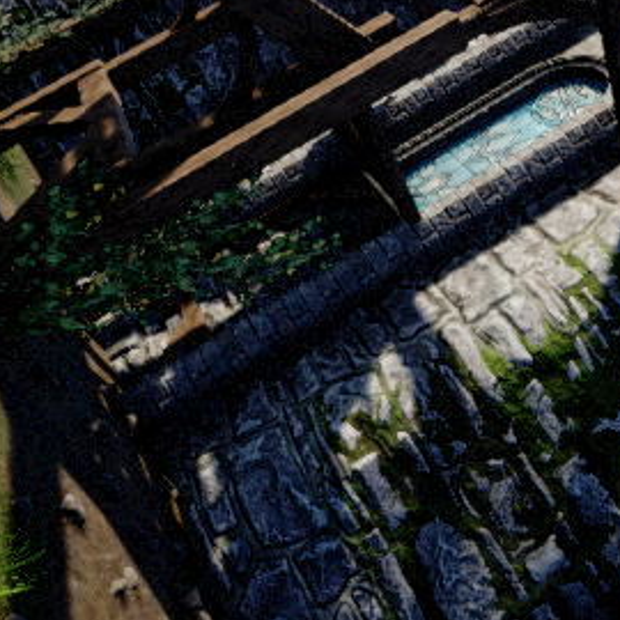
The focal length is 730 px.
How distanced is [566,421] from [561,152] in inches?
141

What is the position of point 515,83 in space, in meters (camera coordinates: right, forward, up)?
(3.40, 11.48, 3.74)

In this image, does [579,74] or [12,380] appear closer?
[12,380]

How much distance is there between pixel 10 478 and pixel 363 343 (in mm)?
4750

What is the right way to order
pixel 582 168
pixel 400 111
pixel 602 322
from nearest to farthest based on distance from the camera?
pixel 602 322 < pixel 582 168 < pixel 400 111

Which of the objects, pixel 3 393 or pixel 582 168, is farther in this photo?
pixel 582 168

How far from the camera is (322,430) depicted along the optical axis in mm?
8838

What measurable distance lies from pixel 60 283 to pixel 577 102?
817 centimetres

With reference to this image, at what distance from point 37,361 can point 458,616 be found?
5210mm

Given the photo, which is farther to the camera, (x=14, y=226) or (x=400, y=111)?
(x=400, y=111)

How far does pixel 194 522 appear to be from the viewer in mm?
8836

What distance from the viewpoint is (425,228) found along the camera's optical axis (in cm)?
951

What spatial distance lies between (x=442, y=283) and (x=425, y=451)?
2.23 meters

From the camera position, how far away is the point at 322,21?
7.35 meters

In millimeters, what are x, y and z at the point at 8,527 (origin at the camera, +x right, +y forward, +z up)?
(-1977, 5381, -1414)

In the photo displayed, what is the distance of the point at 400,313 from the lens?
947cm

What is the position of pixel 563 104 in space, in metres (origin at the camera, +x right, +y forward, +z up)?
(4.05, 11.03, 3.28)

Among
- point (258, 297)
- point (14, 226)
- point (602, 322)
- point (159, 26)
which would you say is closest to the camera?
point (14, 226)

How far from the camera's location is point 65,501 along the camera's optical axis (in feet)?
20.2

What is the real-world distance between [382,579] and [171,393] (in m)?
3.42

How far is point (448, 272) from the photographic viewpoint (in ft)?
31.4

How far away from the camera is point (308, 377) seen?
9463 mm

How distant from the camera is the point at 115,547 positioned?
6.65 meters
